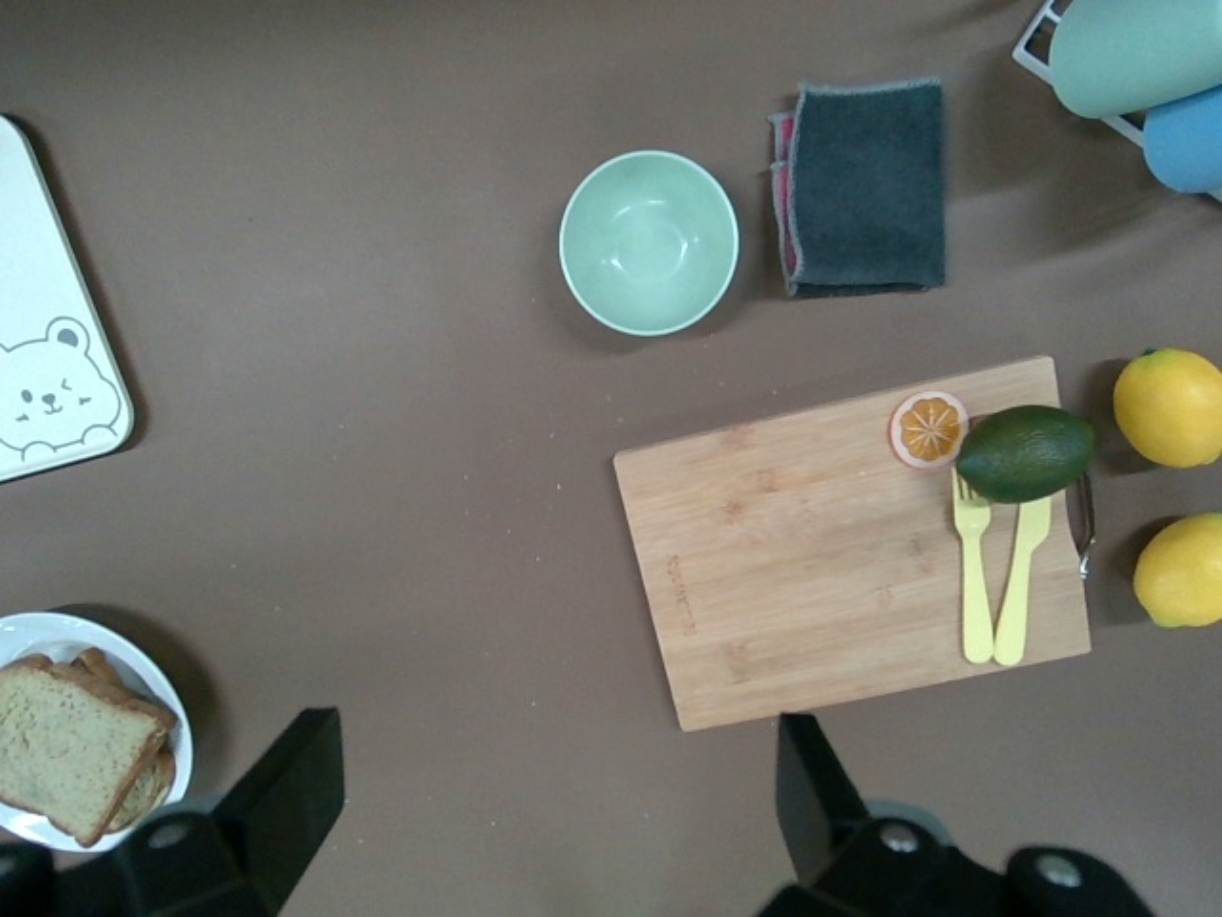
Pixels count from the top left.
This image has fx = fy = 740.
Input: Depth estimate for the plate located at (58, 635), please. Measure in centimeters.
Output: around 61.7 cm
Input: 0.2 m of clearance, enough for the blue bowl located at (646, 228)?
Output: yes
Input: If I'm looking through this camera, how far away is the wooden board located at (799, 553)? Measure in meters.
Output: around 0.570 m
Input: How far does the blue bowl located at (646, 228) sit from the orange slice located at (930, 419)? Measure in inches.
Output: around 9.8 in
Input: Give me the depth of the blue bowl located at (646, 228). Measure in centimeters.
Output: around 52.8 cm
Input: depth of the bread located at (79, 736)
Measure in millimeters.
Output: around 594 mm
